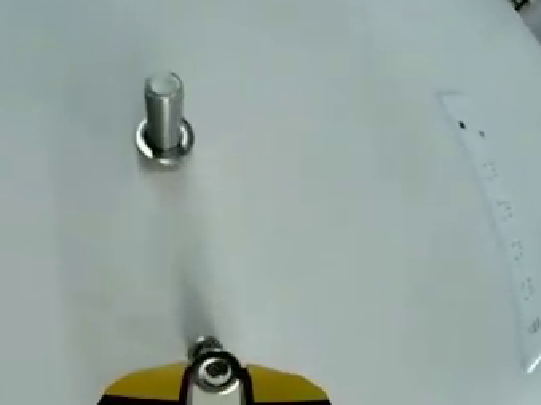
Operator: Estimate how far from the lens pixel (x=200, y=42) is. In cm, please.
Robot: around 25.0 centimetres
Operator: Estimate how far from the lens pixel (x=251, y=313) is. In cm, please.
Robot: around 18.9 centimetres
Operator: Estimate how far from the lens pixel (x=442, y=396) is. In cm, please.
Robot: around 20.4 centimetres
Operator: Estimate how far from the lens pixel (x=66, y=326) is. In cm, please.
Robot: around 15.6 centimetres
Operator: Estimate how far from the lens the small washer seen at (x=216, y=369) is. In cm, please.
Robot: around 11.8 centimetres
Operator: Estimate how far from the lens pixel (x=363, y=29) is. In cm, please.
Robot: around 31.4 centimetres
